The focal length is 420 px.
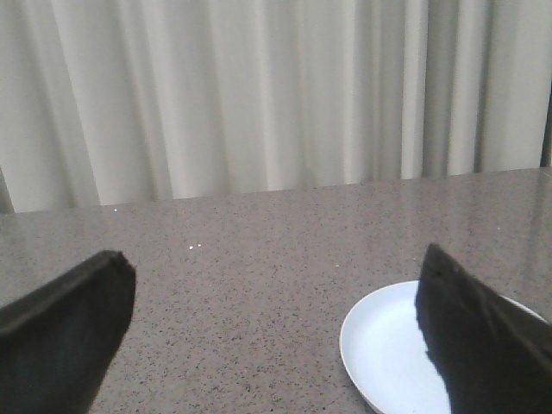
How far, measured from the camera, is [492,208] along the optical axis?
618 millimetres

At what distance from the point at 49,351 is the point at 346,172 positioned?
0.699 m

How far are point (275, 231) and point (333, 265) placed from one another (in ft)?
0.404

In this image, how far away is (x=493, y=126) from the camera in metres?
0.748

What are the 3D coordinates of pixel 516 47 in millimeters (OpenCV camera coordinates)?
(388, -227, 691)

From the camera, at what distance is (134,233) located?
0.648m

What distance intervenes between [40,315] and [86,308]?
0.013 metres

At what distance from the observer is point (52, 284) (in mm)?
81

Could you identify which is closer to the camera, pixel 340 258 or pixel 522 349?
pixel 522 349

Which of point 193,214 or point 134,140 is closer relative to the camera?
point 193,214

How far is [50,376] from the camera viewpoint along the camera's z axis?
0.074 metres

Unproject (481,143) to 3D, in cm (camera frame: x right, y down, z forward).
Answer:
(36.9, -8.0, 76.7)

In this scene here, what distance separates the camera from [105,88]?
70.6 cm

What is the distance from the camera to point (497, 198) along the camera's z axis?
25.32 inches

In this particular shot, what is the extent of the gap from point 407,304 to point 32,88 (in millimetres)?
670

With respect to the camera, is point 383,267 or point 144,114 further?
point 144,114

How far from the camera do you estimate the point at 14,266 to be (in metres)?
0.588
